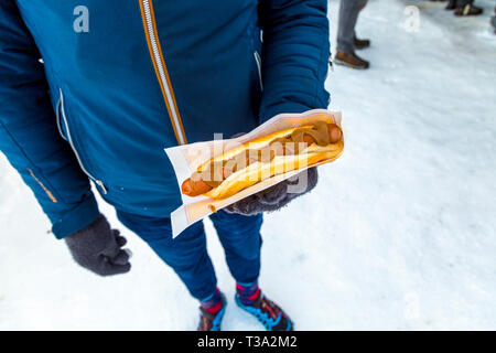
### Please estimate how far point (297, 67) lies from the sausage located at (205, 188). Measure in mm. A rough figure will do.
About 208 millimetres.

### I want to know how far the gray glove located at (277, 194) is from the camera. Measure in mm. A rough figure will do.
About 447 millimetres.

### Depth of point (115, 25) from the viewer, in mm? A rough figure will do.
About 397 millimetres.

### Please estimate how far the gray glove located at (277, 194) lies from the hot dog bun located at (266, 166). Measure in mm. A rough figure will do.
About 58 millimetres.

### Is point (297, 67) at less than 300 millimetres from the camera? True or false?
False.

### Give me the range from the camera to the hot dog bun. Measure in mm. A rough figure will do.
About 405 millimetres.

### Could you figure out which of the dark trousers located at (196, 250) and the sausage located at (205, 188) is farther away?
The dark trousers.

